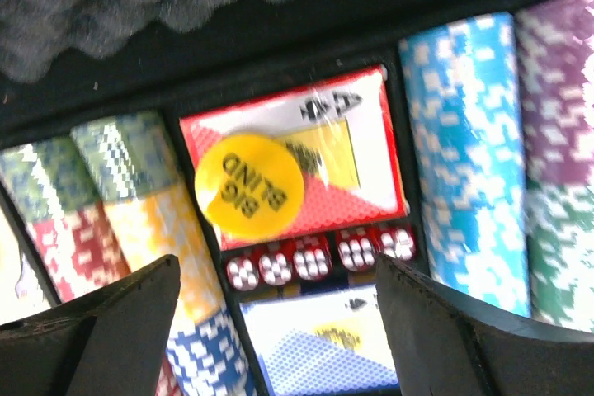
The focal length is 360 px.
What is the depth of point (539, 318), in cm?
16.6
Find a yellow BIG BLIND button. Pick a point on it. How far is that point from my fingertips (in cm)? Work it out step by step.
Where the fingertips would meet: pixel (276, 266), depth: about 14.8 cm
Yellow BIG BLIND button: pixel (249, 179), depth: about 15.9 cm
Ahead = object depth - fingertip depth = 15.9 - 14.8 = 1.1 cm
Right of the fingertips: about -1.2 cm
Down from the fingertips: about -3.7 cm
Total distance = sqrt(ahead^2 + right^2 + down^2) = sqrt(1.1^2 + (-1.2)^2 + (-3.7)^2) = 4.0 cm
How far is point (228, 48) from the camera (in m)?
0.137
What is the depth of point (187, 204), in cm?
16.9
